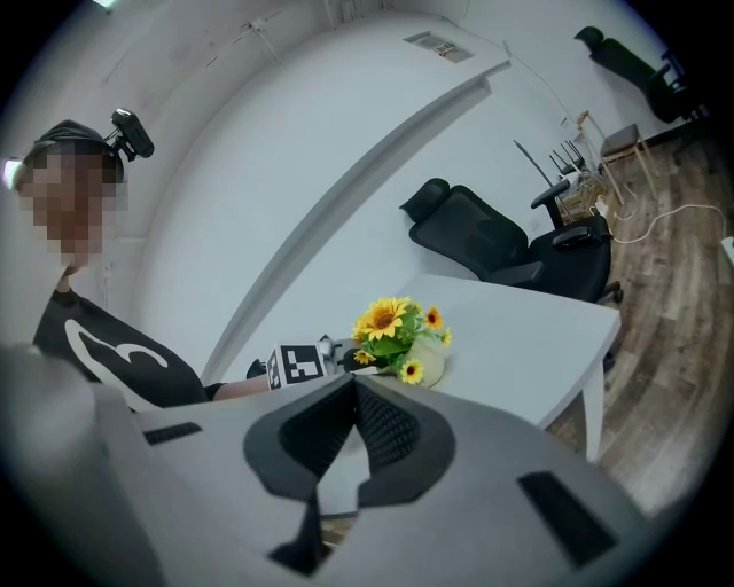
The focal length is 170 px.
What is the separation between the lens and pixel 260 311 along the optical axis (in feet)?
3.858

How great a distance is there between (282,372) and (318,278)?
963 mm

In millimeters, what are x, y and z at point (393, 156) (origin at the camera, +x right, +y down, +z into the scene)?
(207, -888, 962)

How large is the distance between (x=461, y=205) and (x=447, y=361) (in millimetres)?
930

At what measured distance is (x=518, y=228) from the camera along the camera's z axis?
0.730 metres

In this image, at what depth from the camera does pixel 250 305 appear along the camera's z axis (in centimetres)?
116.2

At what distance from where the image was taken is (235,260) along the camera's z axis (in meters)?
1.008

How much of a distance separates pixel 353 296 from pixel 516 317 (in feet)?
3.094

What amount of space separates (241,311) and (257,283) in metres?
0.278

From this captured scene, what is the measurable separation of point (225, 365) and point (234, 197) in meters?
1.419

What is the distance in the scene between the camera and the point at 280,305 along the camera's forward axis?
45.58 inches

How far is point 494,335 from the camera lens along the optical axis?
0.768 feet

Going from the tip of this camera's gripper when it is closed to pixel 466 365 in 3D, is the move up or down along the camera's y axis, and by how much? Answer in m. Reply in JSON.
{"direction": "down", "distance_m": 0.065}

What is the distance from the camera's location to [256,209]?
95.0 cm

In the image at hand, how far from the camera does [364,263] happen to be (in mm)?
1078

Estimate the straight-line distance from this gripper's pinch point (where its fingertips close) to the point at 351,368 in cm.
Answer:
17.6

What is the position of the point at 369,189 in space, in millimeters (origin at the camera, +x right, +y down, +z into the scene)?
(47, -648, 1009)

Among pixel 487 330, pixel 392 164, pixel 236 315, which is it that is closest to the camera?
pixel 487 330

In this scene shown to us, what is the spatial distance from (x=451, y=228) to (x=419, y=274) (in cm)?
33.9

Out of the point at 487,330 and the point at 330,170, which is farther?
the point at 330,170

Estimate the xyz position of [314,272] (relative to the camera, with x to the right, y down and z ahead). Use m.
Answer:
(-0.311, -0.126, 1.107)

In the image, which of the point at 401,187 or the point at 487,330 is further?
the point at 401,187

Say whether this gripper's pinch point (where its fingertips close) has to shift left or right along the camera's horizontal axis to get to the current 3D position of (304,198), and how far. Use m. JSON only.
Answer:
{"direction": "left", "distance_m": 0.331}

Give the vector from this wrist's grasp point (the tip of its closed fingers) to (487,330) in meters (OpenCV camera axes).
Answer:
(0.221, 0.014, 0.149)

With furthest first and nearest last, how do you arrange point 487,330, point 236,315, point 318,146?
point 236,315 → point 318,146 → point 487,330

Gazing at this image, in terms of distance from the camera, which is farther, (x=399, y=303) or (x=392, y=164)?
(x=392, y=164)

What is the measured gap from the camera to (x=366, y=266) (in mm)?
1081
